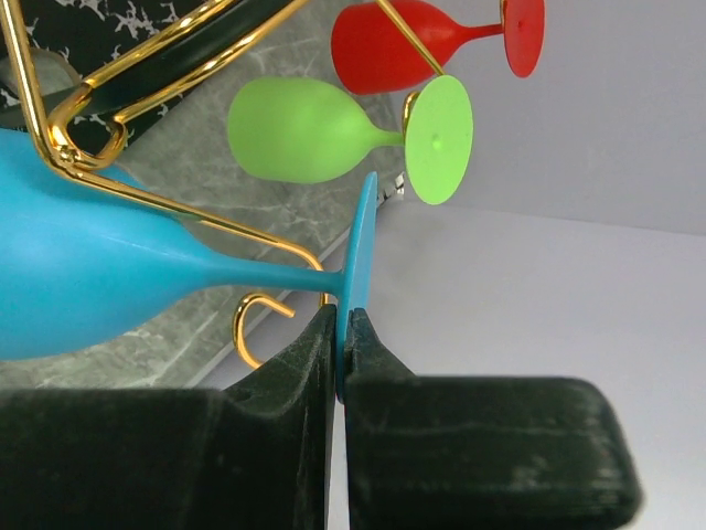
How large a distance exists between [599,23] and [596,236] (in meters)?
0.237

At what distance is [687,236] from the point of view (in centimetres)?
48.7

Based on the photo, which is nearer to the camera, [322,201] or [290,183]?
[290,183]

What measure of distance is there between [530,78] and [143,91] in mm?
468

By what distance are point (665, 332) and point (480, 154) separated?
0.318m

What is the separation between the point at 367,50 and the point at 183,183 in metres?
0.223

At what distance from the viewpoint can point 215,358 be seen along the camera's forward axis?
20.24 inches

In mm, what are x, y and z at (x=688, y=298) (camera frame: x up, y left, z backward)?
(-37, -325, -426)

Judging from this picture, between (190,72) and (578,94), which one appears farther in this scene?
(578,94)

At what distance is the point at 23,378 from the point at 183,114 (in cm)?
27.5

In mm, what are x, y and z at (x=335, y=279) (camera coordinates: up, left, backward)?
(-6, 8, -145)

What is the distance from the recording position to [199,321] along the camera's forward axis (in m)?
0.481

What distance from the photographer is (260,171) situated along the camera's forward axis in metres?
0.339

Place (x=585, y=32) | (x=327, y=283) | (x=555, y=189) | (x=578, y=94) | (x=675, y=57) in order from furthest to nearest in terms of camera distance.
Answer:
(x=555, y=189) > (x=578, y=94) > (x=585, y=32) > (x=675, y=57) > (x=327, y=283)

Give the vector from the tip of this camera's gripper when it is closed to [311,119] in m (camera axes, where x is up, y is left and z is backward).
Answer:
(0.112, 0.030, -0.141)

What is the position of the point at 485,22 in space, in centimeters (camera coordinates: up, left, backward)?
(27.5, -14.3, -49.4)

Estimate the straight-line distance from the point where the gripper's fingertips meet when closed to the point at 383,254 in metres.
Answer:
0.487

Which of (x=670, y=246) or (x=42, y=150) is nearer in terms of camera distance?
(x=42, y=150)

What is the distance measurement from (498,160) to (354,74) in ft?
0.901

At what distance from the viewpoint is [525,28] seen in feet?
1.078

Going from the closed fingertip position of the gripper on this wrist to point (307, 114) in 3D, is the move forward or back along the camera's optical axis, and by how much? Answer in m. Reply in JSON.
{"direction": "forward", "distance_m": 0.142}

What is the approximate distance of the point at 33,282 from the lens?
0.119 metres

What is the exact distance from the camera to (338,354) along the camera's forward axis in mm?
102

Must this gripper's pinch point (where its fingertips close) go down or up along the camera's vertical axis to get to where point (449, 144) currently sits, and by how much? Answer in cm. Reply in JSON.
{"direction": "up", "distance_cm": 9.1}

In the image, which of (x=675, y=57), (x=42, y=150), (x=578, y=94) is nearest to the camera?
(x=42, y=150)

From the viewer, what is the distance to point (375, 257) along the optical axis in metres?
0.634

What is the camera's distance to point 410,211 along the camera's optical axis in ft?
2.305
